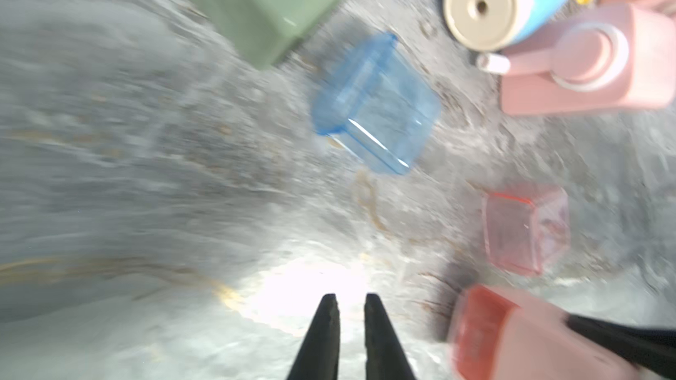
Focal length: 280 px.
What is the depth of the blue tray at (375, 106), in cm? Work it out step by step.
Physical size ≈ 6.3 cm
Opposite edges: (331, 67), (430, 134)
Size in the image = √((430 − 331)² + (134 − 67)²) = 120 px
Distance = focal length × physical size ÷ size in the image = 280 × 6.3 ÷ 120 = 14.7 cm
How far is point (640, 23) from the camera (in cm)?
14.7
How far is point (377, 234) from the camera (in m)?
0.167
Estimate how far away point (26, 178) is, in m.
0.099
